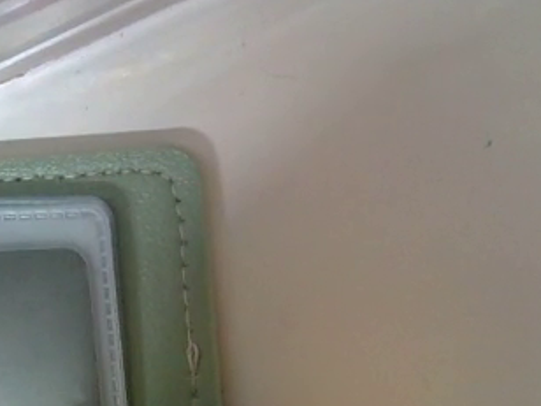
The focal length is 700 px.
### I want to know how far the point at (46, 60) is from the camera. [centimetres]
Roughly 9.2 cm

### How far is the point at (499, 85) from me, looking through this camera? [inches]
Roughly 3.4 in

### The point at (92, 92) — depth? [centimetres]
Roughly 9.2 cm

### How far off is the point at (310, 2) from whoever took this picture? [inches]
Roughly 3.4 in

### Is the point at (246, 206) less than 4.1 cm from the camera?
No

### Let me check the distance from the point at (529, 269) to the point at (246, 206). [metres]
Roughly 0.036 m

